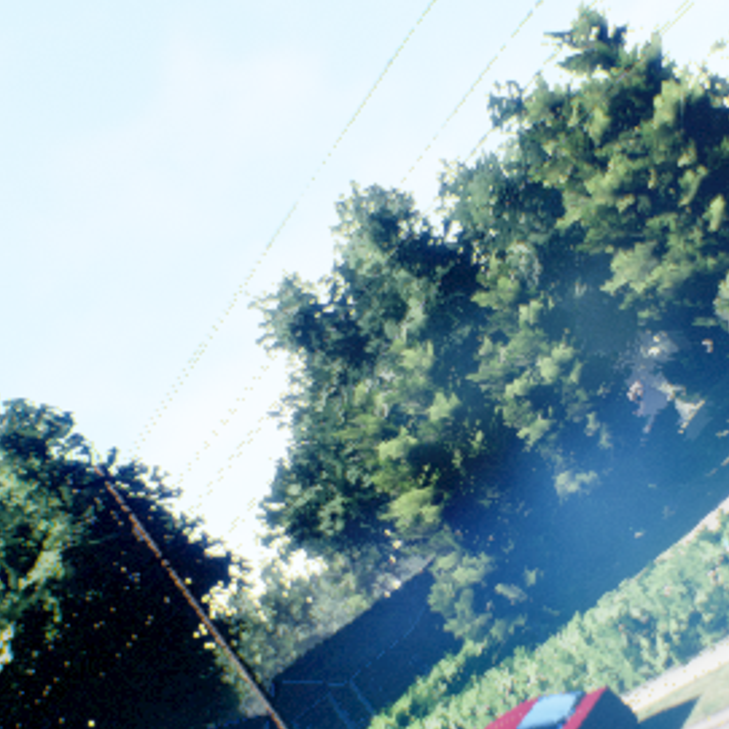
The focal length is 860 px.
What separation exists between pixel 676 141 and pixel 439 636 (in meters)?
28.4

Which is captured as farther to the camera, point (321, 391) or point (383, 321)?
point (321, 391)

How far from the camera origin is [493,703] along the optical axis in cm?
1801

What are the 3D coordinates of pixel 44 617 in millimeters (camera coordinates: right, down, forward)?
(-12336, 10169, 35929)

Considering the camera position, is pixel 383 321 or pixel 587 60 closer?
pixel 587 60

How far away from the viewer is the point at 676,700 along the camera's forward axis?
13.2 m

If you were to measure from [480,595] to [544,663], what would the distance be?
14476 mm

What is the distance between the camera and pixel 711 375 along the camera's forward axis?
147 ft

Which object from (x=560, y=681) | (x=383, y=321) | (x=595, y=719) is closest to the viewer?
(x=595, y=719)

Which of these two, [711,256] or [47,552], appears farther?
[711,256]

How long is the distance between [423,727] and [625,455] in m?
26.0

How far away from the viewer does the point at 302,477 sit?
5829cm

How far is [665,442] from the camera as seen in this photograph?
40.9 metres

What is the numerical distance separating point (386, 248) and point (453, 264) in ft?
17.5

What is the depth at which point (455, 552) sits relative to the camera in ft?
106

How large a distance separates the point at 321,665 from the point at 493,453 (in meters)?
14.3

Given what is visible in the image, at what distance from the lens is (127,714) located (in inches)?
1422

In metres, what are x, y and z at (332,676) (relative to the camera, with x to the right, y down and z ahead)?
(-1.29, 14.41, 39.23)

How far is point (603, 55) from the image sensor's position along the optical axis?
47.4 meters

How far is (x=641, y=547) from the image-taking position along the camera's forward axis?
124ft

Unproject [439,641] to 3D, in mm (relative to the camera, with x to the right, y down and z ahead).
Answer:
(3874, 13772, 41555)

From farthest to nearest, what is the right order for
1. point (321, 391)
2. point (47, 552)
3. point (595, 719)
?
point (321, 391) → point (47, 552) → point (595, 719)

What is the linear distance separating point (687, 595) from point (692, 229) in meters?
34.8
